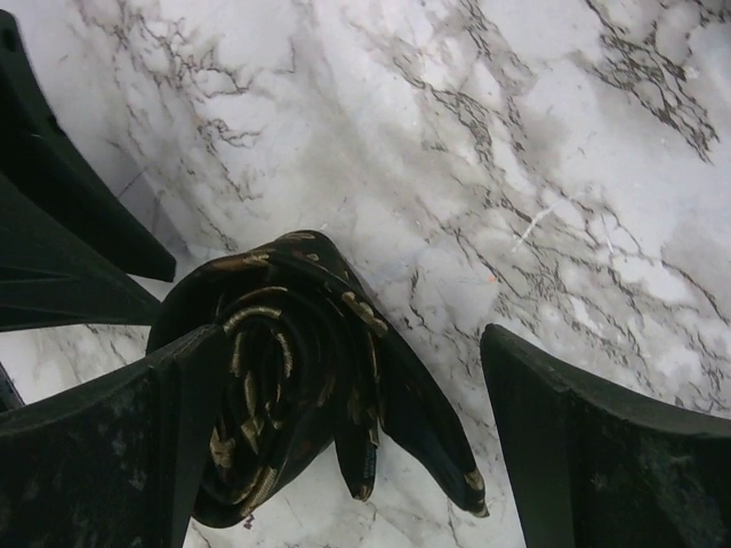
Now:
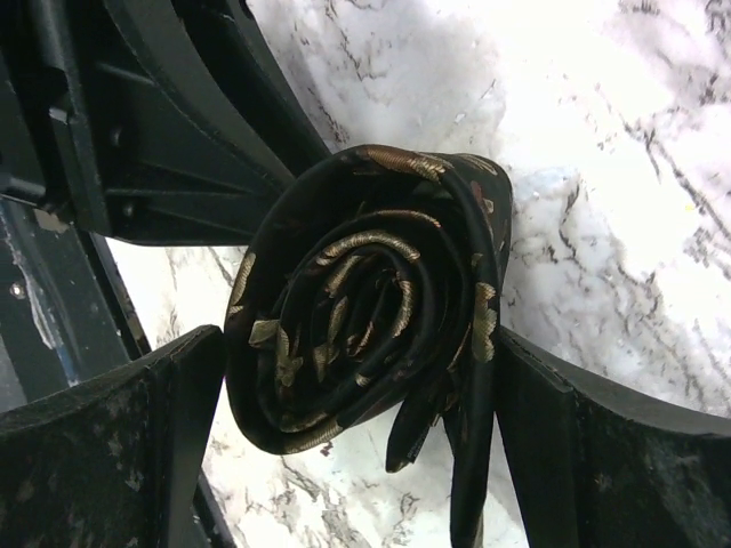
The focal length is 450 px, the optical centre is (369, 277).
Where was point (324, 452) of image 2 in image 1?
[247, 526]
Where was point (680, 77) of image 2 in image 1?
[468, 191]
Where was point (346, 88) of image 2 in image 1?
[230, 208]
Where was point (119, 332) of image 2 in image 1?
hidden
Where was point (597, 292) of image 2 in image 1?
[444, 347]
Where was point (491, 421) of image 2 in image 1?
moved
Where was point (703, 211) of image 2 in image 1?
[500, 280]
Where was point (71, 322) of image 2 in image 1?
out of view
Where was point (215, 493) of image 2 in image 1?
out of view
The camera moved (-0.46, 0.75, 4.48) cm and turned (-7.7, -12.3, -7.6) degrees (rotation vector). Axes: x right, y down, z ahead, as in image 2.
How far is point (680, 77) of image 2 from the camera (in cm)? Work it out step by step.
In image 1: (468, 191)
Lens distortion: small
Without the rotation = (468, 191) rotated by (7.7, 12.3, 7.6) degrees = (598, 139)
Parallax in x = 598 - 680 = -82 px
Pixels from centre = 598 - 369 = 229 px
Depth = (focal length * move right - pixels from centre * move ahead) / parallax = (450 * (-0.46) - 229 * 4.48) / (-82) = (-207 - 1025.92) / (-82) = -1232.92 / (-82) = 15.0 cm
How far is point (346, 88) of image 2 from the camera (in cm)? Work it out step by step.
In image 1: (230, 208)
Lens distortion: small
Without the rotation = (230, 208) rotated by (7.7, 12.3, 7.6) degrees = (342, 137)
Parallax in y = 137 - 88 = 49 px
Pixels from centre = 137 - 277 = -140 px
Depth = (focal length * move down - pixels from centre * move ahead) / parallax = (450 * 0.75 - (-140) * 4.48) / 49 = (337.5 - (-627.2)) / 49 = 964.7 / 49 = 19.7 cm
